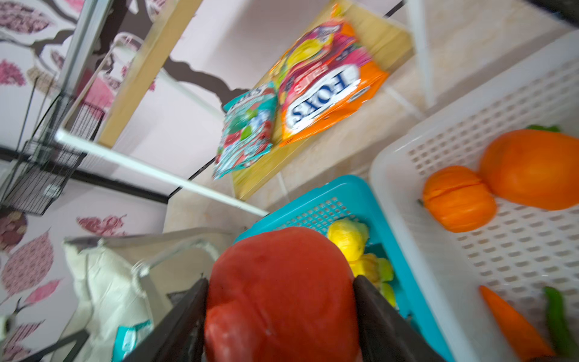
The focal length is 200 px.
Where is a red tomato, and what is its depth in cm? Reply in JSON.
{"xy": [282, 302], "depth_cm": 7.1}
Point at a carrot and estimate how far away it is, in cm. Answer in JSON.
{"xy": [521, 335], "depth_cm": 18.6}
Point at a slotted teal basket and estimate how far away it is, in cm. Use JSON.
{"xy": [342, 199], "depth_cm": 28.4}
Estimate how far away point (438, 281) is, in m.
0.179
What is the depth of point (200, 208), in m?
0.695
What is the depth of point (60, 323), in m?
0.581
